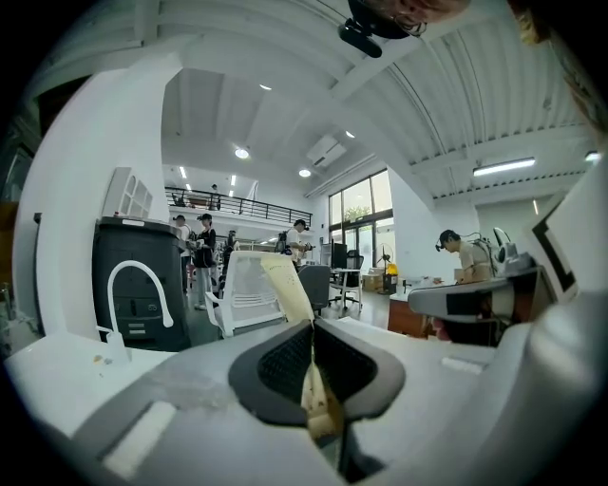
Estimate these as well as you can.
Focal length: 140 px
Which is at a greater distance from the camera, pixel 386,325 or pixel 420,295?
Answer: Pixel 386,325.
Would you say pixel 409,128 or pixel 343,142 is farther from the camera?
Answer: Pixel 343,142.
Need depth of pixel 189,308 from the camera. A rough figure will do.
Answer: 1.7 m.
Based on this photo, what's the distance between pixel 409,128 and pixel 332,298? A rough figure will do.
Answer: 3.2 m.
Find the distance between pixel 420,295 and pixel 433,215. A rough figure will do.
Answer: 4.4 m.
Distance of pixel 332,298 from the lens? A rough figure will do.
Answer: 2.9 m.
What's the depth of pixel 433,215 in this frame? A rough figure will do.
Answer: 3.0 m.
